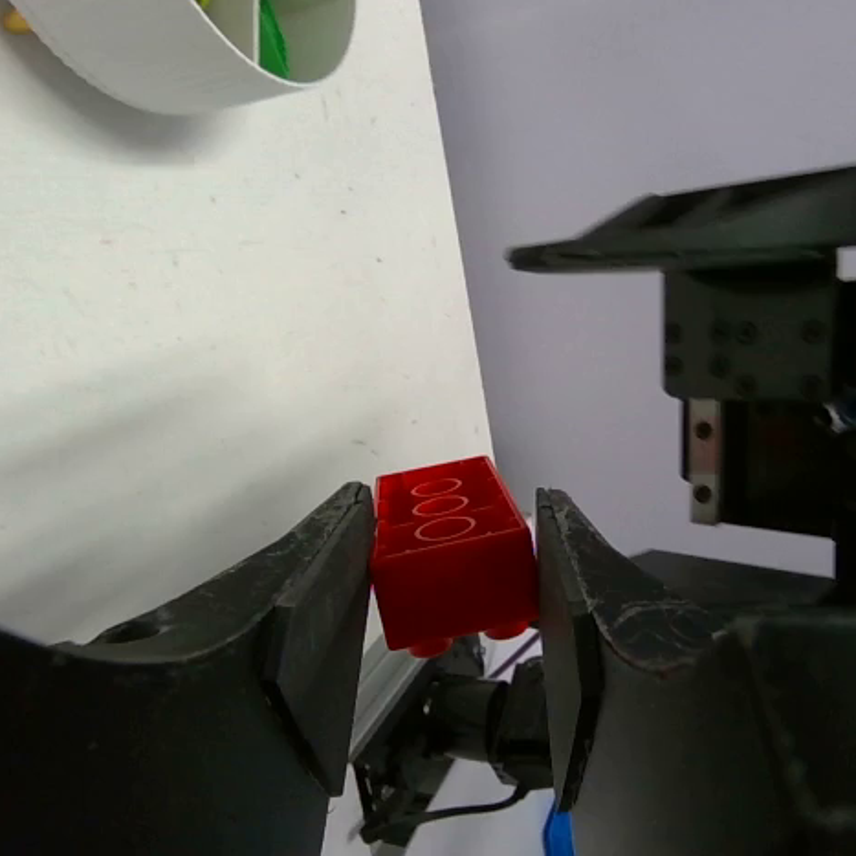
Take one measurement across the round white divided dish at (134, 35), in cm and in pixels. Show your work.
Physical size ≈ 12.8 cm
Opposite edges: (48, 45), (347, 45)
Size in pixels = 347 - 48 = 299 px
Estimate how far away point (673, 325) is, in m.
0.218
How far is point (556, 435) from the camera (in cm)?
77.7
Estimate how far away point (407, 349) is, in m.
0.583
